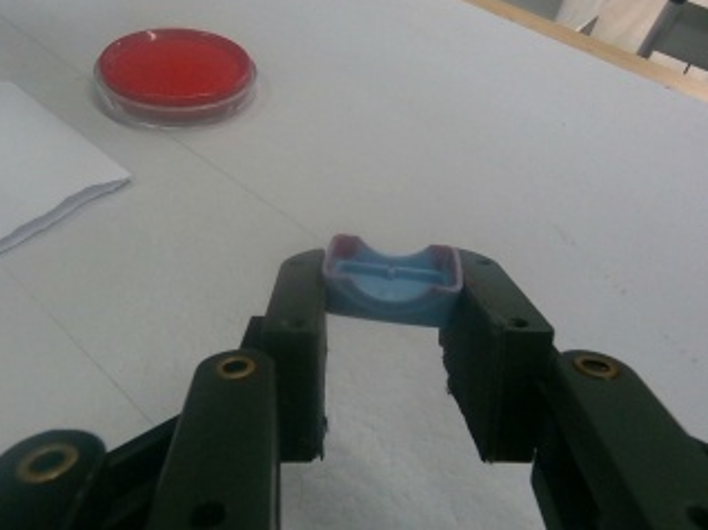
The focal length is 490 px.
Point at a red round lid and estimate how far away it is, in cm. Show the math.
Pixel: (163, 67)
Endpoints: (99, 67), (252, 67)
Size in the image = 252 - 99 = 153 px
Actual size ≈ 7.4 cm
Distance from the camera = focal length × actual size / size in the image = 490 × 7.4 / 153 = 23.7 cm
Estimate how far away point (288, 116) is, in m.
0.25
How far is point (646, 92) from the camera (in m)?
0.33
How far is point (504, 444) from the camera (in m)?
0.07
